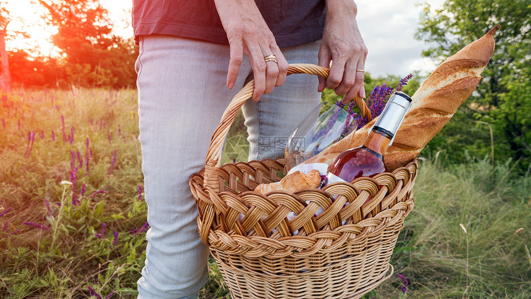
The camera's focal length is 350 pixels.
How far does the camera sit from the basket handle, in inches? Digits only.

19.8

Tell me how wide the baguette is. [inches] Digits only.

2.8

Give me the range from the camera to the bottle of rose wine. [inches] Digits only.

21.5

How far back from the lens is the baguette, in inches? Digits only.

23.1

